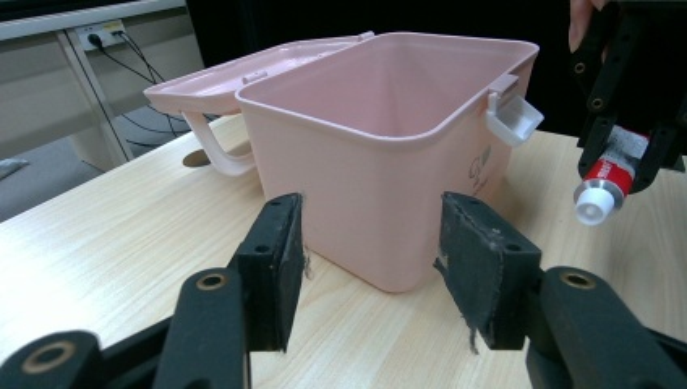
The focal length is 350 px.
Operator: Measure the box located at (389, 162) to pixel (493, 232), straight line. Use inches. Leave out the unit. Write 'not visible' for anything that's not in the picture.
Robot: 4.3
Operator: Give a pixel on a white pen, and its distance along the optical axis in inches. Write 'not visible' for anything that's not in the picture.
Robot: not visible
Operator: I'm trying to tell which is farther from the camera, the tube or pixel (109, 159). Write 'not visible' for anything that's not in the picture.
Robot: pixel (109, 159)
